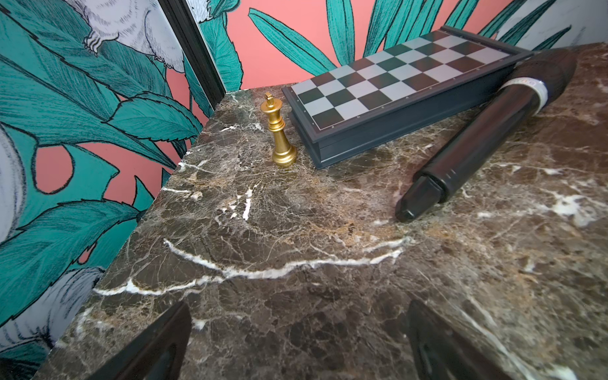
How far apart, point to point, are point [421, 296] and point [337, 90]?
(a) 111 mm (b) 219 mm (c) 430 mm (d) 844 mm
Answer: b
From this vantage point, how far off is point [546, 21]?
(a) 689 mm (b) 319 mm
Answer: b
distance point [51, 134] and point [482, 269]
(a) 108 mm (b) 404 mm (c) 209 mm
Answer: b
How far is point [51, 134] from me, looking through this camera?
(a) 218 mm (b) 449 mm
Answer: a
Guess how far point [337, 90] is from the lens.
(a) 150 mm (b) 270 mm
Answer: b
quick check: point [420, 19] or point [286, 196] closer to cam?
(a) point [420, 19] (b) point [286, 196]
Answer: b
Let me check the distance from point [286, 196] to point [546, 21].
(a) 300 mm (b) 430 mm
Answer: b
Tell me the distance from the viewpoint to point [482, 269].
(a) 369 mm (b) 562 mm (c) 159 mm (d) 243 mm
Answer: c
